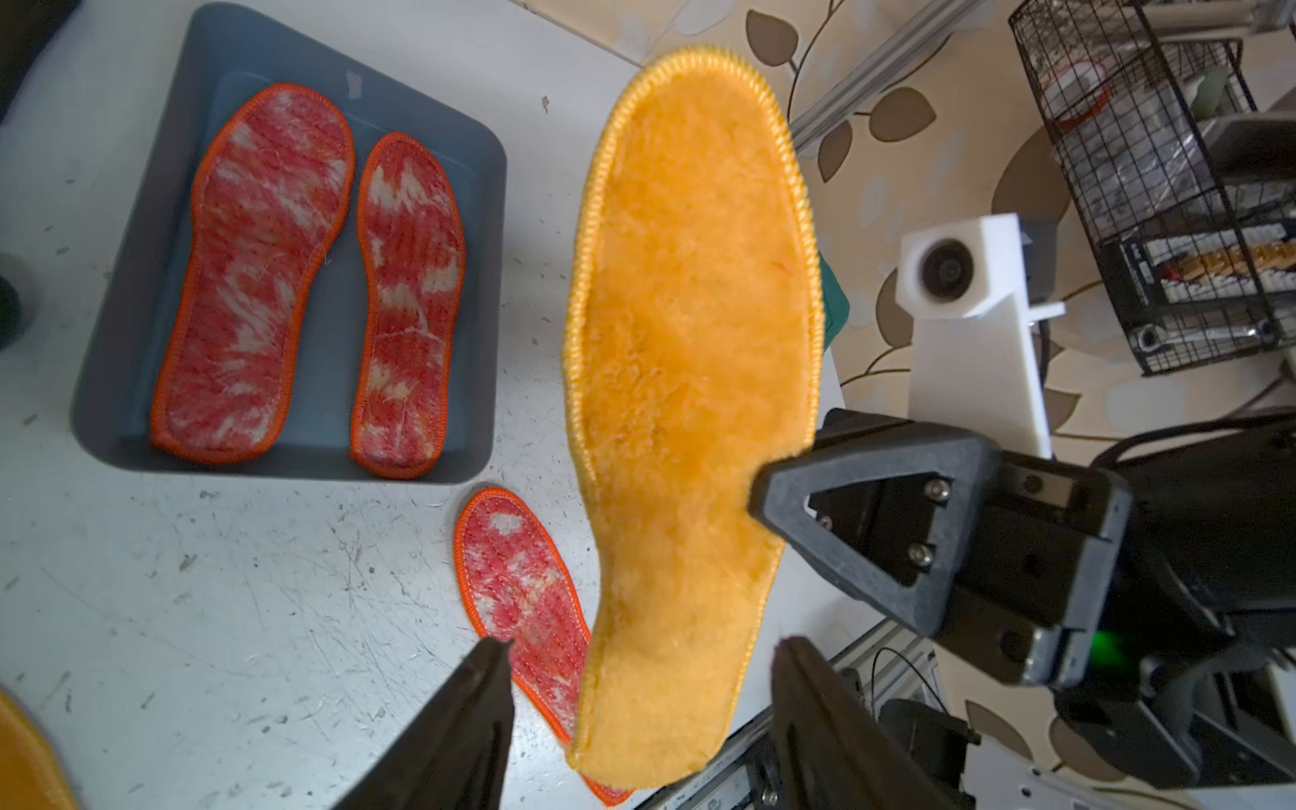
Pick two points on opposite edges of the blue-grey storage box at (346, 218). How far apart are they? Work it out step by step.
True size ≈ 27.6 cm
Edges: (266, 475), (390, 78)
Size in pixels = √((390 − 266)² + (475 − 78)²) = 416 px
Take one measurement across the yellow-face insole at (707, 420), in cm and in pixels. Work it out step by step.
True size ≈ 7.7 cm
Edges: (567, 410), (814, 429)
Size in pixels = √((814 − 567)² + (429 − 410)²) = 248 px
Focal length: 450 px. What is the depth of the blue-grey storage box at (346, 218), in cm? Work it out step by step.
Depth = focal length × true size / size in pixels = 450 × 27.6 / 416 = 29.9 cm
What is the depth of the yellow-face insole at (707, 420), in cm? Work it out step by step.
Depth = focal length × true size / size in pixels = 450 × 7.7 / 248 = 14.0 cm
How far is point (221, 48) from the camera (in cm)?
28.4
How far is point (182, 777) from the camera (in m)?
0.218
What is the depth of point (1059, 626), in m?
0.137
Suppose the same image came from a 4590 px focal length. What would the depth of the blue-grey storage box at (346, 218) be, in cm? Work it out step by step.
Depth = focal length × true size / size in pixels = 4590 × 27.6 / 416 = 304.5 cm
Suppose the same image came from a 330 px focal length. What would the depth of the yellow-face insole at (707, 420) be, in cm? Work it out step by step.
Depth = focal length × true size / size in pixels = 330 × 7.7 / 248 = 10.2 cm
